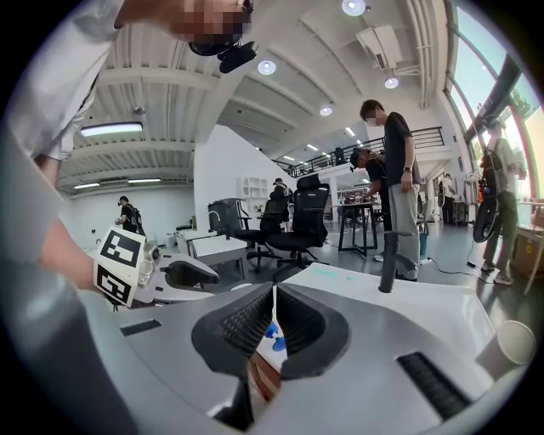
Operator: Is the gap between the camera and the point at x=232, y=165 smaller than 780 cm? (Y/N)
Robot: Y.
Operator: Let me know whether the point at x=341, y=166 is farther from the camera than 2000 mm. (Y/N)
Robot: Y.
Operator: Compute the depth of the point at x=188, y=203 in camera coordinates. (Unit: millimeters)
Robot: Roughly 4770 mm.
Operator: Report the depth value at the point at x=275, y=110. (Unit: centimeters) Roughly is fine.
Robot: Roughly 524 cm from the viewpoint.
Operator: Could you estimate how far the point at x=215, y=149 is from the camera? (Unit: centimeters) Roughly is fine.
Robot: Approximately 308 cm.
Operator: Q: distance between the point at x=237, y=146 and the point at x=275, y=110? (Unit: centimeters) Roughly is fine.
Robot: I'd say 378 cm.
